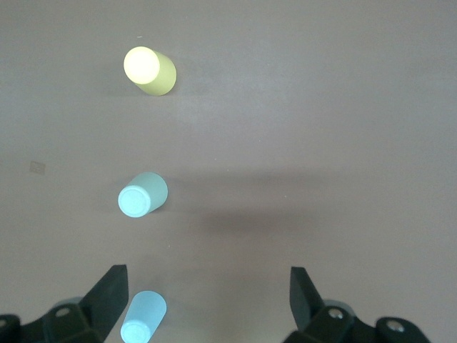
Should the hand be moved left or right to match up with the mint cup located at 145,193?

left

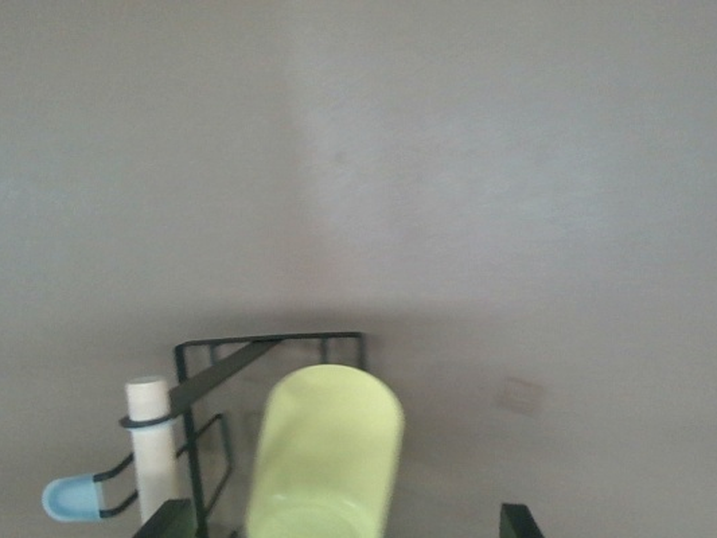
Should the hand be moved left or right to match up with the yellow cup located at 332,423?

left

